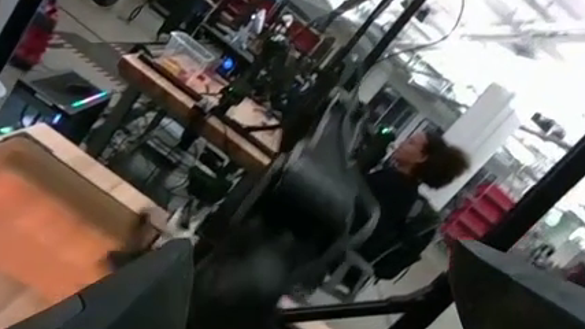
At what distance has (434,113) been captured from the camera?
4.958 m

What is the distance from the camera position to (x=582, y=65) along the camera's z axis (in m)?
4.221

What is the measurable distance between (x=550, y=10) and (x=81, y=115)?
3900 millimetres

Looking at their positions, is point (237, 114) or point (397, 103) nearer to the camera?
point (237, 114)

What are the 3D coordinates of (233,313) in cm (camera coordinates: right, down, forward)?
(-3.8, 9.5, 28.0)

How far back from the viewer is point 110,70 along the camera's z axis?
3.907m

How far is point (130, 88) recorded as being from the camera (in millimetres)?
1755

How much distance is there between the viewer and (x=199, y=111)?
1.737 m

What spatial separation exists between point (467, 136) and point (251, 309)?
16.027ft

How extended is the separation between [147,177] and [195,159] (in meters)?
0.525

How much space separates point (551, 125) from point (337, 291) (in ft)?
11.671

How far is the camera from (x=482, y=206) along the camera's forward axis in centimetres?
537.1

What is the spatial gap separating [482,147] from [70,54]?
405.6 cm

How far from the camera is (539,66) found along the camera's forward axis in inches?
180.04

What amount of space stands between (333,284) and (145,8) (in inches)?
183.66

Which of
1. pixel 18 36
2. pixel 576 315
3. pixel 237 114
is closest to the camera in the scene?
pixel 576 315

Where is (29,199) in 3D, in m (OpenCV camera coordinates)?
(-0.400, 0.053, 0.663)

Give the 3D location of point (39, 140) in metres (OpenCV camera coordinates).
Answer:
(-0.467, -0.044, 0.807)

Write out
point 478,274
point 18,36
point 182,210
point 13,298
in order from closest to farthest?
point 478,274, point 13,298, point 182,210, point 18,36

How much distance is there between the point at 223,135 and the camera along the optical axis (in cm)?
174.1

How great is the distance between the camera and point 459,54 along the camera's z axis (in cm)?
483.8

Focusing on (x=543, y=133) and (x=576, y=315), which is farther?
(x=543, y=133)
